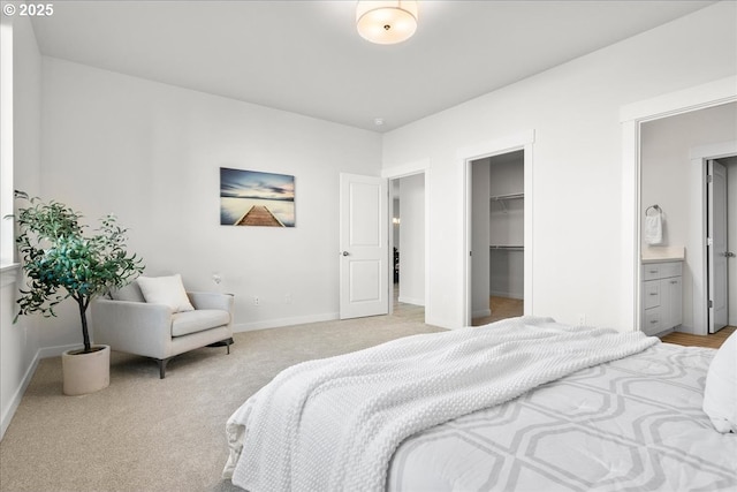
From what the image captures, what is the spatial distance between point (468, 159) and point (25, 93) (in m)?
4.22

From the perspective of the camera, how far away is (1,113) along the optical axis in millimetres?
2580

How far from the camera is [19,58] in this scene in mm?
2785

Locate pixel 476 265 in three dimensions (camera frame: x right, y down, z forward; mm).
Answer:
(1632, 297, 5898)

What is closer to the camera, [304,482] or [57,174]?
[304,482]

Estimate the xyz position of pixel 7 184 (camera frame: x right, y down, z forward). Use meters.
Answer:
(-2.42, -0.41, 2.61)

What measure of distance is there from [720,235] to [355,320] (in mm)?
4643

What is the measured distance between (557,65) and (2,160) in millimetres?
4595

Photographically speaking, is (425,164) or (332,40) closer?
(332,40)

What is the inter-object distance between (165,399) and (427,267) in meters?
3.43

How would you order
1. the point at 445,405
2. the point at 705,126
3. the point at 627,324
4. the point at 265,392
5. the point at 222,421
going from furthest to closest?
the point at 705,126 > the point at 627,324 > the point at 222,421 > the point at 265,392 > the point at 445,405

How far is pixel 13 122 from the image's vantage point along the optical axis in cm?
262

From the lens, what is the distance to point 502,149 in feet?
14.2

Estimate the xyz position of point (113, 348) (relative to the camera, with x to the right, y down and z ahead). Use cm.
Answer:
(-215, 86, 328)

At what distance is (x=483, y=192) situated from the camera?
237 inches

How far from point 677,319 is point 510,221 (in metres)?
3.54

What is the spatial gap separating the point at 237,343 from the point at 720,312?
559 cm

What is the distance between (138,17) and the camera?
9.93 ft

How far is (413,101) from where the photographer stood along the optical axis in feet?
15.6

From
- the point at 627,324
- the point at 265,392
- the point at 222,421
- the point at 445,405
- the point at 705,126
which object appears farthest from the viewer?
the point at 705,126

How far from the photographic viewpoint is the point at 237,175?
4715 millimetres

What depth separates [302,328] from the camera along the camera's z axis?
4859mm
